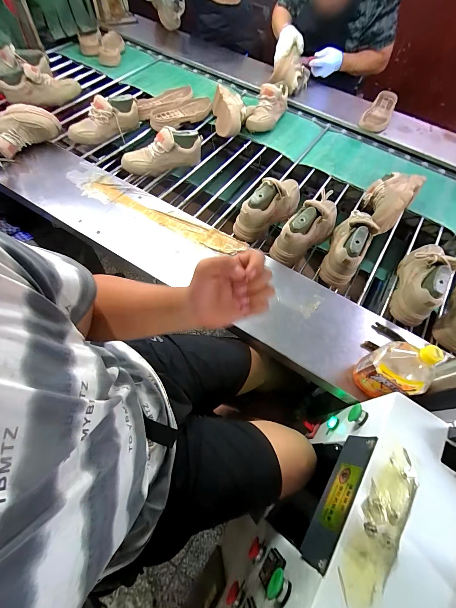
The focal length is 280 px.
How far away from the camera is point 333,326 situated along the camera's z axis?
2.381ft

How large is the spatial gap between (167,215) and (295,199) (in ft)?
1.388

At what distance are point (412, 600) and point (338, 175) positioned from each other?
1191 mm

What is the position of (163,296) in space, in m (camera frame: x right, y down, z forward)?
(-0.086, -0.011, 0.372)

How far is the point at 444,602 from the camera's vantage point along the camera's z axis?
1.217 feet

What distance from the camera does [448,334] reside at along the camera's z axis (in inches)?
28.53

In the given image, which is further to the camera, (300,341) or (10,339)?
(300,341)

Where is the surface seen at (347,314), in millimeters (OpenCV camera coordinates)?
(320, 27, 746)

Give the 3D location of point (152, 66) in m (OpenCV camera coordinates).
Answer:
(-0.426, -1.334, 1.562)

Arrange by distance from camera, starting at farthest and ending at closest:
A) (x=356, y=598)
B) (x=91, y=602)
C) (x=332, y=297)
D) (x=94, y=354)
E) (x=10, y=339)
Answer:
1. (x=91, y=602)
2. (x=332, y=297)
3. (x=356, y=598)
4. (x=94, y=354)
5. (x=10, y=339)

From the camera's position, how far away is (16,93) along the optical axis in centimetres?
116.6

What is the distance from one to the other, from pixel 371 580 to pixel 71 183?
1187mm

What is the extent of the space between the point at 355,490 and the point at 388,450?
0.083 meters

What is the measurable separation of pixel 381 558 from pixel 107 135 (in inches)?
55.19

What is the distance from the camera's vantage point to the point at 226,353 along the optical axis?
0.667m

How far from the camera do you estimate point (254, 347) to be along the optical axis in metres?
0.747

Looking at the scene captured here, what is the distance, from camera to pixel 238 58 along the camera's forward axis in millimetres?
1642

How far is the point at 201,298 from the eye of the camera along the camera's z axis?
0.333 meters

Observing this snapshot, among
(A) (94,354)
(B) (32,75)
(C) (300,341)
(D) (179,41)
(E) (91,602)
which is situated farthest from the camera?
(D) (179,41)

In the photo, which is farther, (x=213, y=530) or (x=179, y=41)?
(x=179, y=41)

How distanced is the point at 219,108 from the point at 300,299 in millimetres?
981

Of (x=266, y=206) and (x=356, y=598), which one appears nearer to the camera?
(x=356, y=598)

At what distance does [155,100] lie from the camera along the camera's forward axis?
4.182ft
